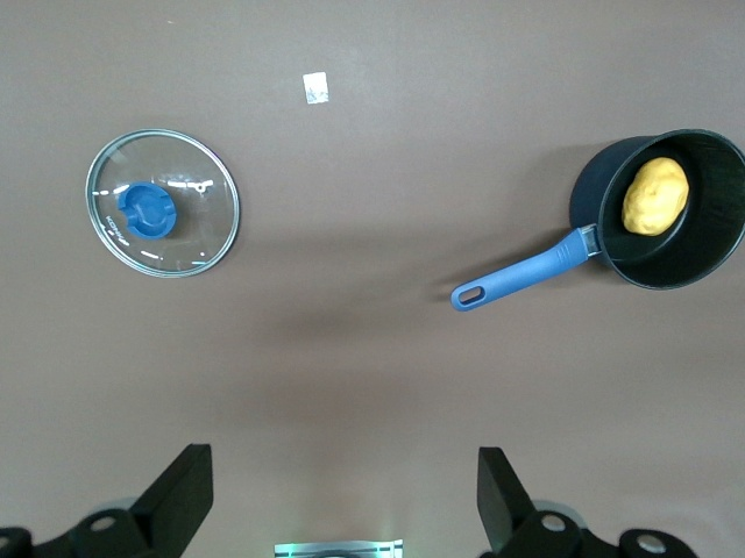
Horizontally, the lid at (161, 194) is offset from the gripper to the left.
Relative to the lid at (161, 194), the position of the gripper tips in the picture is lower.
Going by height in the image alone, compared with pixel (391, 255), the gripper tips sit lower.
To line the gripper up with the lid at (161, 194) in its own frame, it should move 8.5 in left and 5.1 in up.
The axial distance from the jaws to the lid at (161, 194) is 12.5 in.
